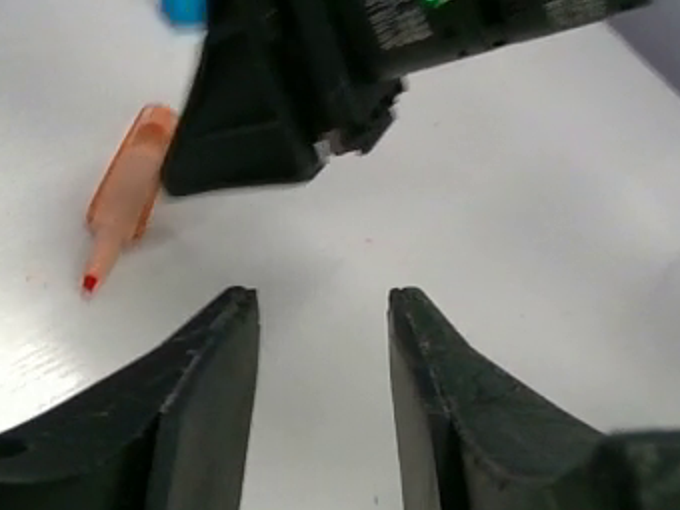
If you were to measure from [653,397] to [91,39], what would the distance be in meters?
0.372

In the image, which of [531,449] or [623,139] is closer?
[531,449]

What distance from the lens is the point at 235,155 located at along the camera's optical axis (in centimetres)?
30.4

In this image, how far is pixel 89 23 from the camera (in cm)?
42.7

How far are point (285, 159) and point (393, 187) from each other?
170 mm

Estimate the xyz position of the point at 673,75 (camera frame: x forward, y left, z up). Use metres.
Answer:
(0.730, -0.318, 0.172)

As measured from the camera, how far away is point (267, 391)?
0.346m

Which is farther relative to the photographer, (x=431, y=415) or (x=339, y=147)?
(x=339, y=147)

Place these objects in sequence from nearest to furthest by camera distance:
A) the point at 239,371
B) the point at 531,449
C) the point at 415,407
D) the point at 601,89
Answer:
the point at 531,449, the point at 415,407, the point at 239,371, the point at 601,89

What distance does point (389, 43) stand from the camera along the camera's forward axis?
0.266m

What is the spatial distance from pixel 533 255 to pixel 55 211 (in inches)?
10.81

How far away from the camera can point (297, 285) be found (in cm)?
38.6

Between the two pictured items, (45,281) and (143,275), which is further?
(143,275)

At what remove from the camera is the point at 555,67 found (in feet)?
2.020

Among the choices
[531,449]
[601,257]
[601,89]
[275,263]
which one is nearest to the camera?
[531,449]

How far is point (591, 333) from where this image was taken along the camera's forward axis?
0.456 meters

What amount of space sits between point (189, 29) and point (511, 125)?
230 millimetres

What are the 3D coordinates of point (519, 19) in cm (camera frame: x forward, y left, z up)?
(25.2, -5.9, 7.7)

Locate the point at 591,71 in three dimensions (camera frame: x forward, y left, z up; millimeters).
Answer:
(638, -209, 153)

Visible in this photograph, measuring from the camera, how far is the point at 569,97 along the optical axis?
600 millimetres

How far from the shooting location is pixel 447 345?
0.110m

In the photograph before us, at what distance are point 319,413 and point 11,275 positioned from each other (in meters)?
0.143

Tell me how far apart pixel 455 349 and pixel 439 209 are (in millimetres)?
358
